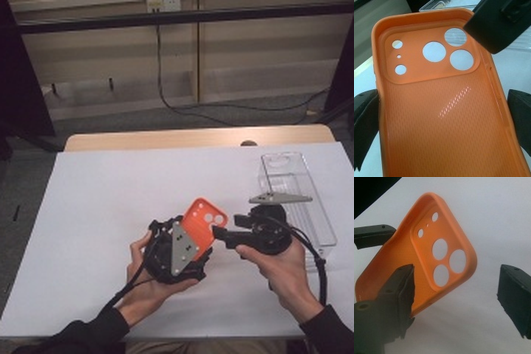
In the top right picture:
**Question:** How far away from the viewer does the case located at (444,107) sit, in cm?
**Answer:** roughly 9.0 cm

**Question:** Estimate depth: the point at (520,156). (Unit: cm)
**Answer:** roughly 8.1 cm

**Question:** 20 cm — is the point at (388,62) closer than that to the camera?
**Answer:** yep

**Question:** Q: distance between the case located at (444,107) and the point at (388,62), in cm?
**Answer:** roughly 4.3 cm

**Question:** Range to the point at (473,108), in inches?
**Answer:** roughly 3.6 in

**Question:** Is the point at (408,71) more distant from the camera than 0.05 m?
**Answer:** yep

